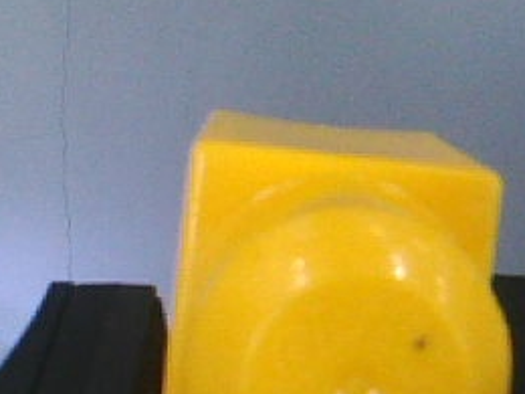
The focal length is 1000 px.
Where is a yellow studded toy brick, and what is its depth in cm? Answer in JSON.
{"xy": [334, 382], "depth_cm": 9.4}
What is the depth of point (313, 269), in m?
0.097
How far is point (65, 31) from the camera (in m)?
1.126
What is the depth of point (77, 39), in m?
1.125
